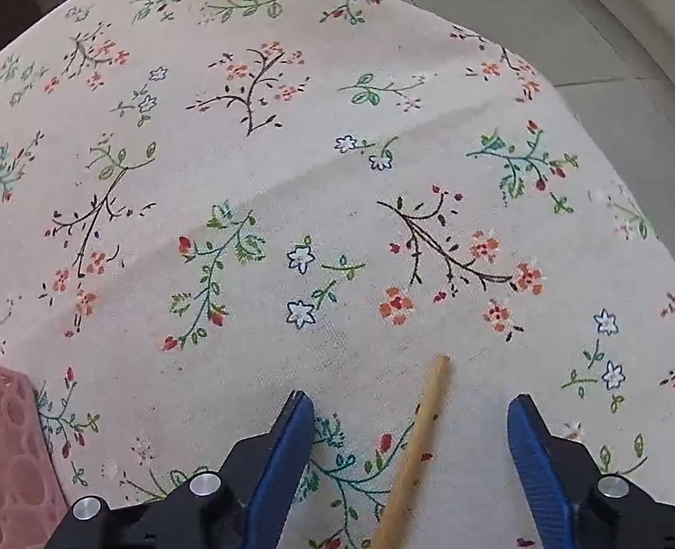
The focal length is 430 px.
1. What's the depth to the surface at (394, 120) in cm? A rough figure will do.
16 centimeters.
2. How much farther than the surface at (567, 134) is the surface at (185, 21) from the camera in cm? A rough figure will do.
4 centimeters.
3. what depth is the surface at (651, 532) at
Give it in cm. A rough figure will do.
5 centimeters.
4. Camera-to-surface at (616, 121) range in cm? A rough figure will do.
46 centimeters.
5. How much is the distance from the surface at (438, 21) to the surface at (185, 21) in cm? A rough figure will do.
13 centimeters.
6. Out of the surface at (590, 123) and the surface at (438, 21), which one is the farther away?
The surface at (590, 123).
